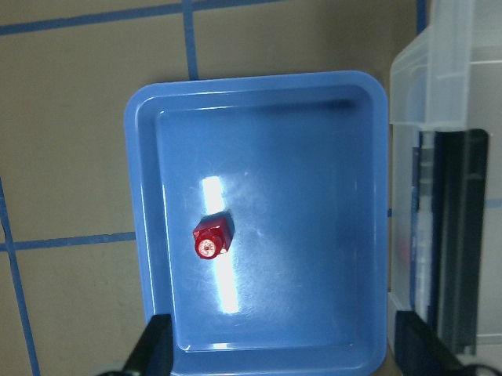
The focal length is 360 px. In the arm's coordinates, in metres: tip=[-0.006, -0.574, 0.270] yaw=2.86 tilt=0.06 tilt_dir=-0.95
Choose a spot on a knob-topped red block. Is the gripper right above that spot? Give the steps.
Knob-topped red block: at (212, 233)
Spot straight below the gripper: (275, 220)
Gap right in the picture ≈ -0.062 m
Gap up in the picture ≈ 0.000 m
Picture right, in the arm's axes = (cos(yaw), sin(yaw)) = (cos(2.86), sin(2.86)) = (-0.961, 0.278)
Picture up, in the arm's axes = (-sin(yaw), cos(yaw)) = (-0.278, -0.961)
Move = gap right × picture right + gap up × picture up = -0.062 × (-0.961, 0.278) + 0.000 × (-0.278, -0.961) = (0.060, -0.017) m
Goal = tip + move = (-0.006, -0.574) + (0.060, -0.017) = (0.054, -0.591) m
Distance to move = √(0.060² + (-0.017)²) = 0.062 m
Lined up (within 0.02 m)? 0.062 ≥ 0.02, so no
